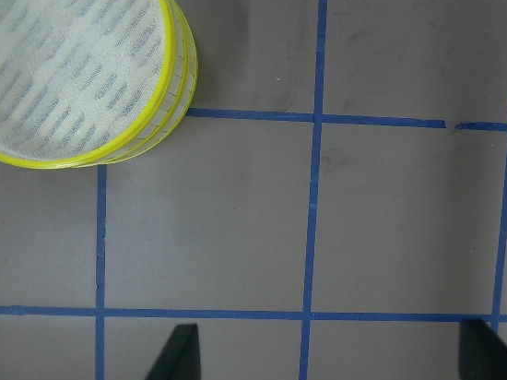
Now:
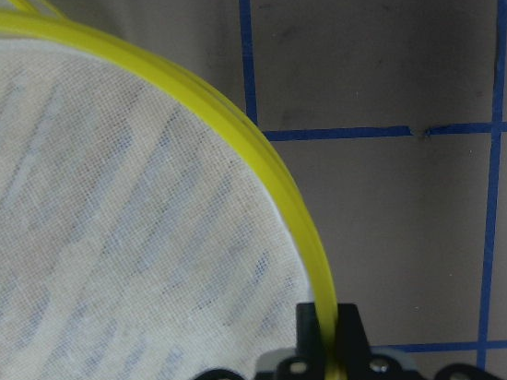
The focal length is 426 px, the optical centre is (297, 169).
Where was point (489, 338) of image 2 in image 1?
[501, 312]
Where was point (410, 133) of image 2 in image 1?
[445, 126]
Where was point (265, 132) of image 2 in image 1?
[328, 115]
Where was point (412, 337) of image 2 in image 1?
[436, 306]
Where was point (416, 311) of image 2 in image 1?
[440, 282]
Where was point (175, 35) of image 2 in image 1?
[264, 29]
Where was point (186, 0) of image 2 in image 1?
[276, 2]
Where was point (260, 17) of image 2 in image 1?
[333, 21]
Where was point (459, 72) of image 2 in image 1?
[485, 80]
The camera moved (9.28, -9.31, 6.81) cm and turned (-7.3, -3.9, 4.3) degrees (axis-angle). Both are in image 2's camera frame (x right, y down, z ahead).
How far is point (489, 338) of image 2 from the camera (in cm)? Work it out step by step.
In image 1: (501, 312)
Lens distortion: small
Corrected for the turn = (501, 312) rotated by (7.3, 3.9, -4.3) degrees = (539, 241)
Disparity in y = 241 − 338 = -97 px
Pixels from centre = 241 − 169 = 72 px
Depth = (focal length × move down − pixels from centre × move ahead) / disparity = (426 × (-9.31) − 72 × 6.81) / (-97) = (-3966.06 − 490.32) / (-97) = -4456.38 / (-97) = 45.9 cm
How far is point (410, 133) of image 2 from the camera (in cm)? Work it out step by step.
In image 1: (445, 126)
Lens distortion: small
Corrected for the turn = (445, 126) rotated by (7.3, 3.9, -4.3) degrees = (476, 55)
Disparity in y = 55 − 133 = -78 px
Pixels from centre = 55 − 169 = -114 px
Depth = (focal length × move down − pixels from centre × move ahead) / disparity = (426 × (-9.31) − (-114) × 6.81) / (-78) = (-3966.06 − (-776.34)) / (-78) = -3189.72 / (-78) = 40.9 cm
